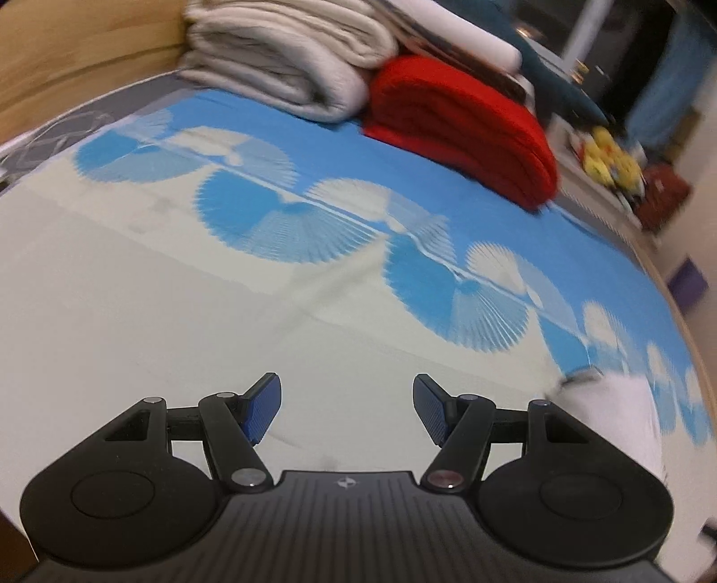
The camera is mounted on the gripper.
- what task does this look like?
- unclear, maybe tidying or folding bedding
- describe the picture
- A black two-finger gripper with blue pads is held open over a bed with a blue and cream fan-patterned sheet, with folded bedding piled at the far side and a crumpled white cloth on the right.
- Could you work out the distance between point (569, 93) and point (482, 83) (centimetres)? Round it. Return JSON.
- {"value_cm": 31}
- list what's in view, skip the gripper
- bed with patterned sheet, folded blankets, white cloth, yellow toys, curtain
- Distance from the folded red cloth at (462, 130) to the folded grey blanket at (278, 63) (centimetres)? Round it. Return JSON.
- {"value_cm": 51}
- depth from camera for the folded red cloth at (462, 130)
I need it in centimetres. Round it. Return JSON.
- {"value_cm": 74}
- Work out how far point (312, 273) is from the camera's viewpoint. I need it in centimetres. Round it. Return JSON.
- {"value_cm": 42}
